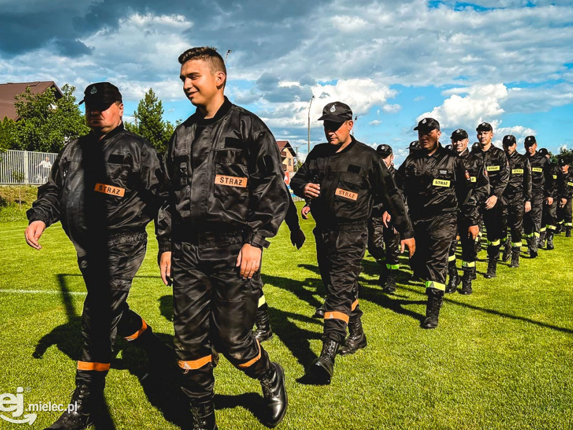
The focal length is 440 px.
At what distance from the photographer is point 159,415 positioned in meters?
3.31

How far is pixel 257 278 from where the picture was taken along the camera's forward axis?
3.00 m

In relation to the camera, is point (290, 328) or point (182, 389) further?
point (290, 328)

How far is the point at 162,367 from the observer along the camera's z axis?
3.92 meters

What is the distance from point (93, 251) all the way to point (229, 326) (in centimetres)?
127

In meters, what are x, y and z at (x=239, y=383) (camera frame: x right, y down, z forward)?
(-0.41, 1.46, 3.84)

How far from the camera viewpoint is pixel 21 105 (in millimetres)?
34789

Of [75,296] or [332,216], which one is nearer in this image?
[332,216]

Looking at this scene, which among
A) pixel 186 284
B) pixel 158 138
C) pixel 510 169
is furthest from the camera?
pixel 158 138

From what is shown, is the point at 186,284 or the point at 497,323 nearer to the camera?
the point at 186,284

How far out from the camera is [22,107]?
34439mm

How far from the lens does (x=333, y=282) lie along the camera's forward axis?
14.1 feet

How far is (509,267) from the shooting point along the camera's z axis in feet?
29.8

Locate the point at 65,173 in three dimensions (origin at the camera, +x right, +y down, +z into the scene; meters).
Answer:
(-1.73, -0.33, 3.49)

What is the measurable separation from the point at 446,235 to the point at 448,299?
1545 millimetres

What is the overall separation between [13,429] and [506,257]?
9542mm

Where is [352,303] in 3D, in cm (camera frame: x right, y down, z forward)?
(65, 89, 440)

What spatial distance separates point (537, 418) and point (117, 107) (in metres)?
3.93

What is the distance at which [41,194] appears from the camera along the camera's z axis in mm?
3514

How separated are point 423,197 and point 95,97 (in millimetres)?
4054

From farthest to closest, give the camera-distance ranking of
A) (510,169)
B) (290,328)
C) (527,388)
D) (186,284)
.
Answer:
1. (510,169)
2. (290,328)
3. (527,388)
4. (186,284)

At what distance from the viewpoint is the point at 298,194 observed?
15.6 feet

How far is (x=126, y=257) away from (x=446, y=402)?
8.95 feet
